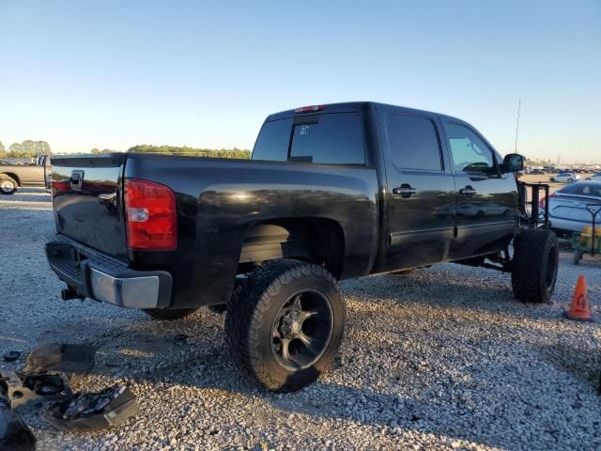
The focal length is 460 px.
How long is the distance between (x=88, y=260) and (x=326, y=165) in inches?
66.4

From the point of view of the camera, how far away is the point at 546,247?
5.08 meters

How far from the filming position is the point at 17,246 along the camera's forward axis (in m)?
8.53

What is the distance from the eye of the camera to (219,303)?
2.89 meters

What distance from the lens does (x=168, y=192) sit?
2.49 meters

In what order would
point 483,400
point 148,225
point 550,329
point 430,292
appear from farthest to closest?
point 430,292 > point 550,329 > point 483,400 > point 148,225

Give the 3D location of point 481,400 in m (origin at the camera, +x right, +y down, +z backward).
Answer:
(1.18, 1.14, -2.96)

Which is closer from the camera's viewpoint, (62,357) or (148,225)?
(148,225)

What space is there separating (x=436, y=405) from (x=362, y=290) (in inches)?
113

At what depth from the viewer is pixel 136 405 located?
280 centimetres

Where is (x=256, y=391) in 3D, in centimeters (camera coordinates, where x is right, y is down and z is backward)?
(-30, 113, -311)

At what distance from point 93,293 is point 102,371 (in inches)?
40.0

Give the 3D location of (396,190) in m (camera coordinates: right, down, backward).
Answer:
(0.78, -0.29, -3.69)

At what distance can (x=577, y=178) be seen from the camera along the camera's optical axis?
5056cm

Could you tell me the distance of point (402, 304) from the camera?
514 cm

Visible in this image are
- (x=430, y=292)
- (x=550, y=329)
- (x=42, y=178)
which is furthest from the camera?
(x=42, y=178)

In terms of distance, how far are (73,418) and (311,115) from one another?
9.94 feet

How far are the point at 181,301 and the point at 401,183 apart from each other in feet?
6.66

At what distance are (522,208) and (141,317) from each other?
15.0ft

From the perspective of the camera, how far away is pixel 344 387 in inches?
124

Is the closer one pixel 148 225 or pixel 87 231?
pixel 148 225

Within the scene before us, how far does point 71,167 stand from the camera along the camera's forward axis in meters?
3.27

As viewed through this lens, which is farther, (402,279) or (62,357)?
(402,279)
